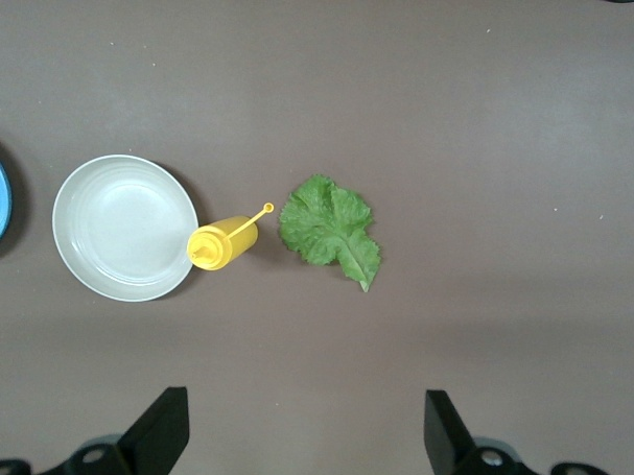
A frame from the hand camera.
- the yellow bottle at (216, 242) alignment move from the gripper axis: Left: 10.9 centimeters / up: 4.0 centimeters
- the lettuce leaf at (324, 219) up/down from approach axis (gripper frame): Up: 5.9 centimeters
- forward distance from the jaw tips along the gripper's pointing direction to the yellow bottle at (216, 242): 25.5 centimeters
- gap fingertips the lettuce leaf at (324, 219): 39.4 centimeters
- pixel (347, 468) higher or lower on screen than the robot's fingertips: Lower
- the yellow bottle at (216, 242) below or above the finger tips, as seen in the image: Above
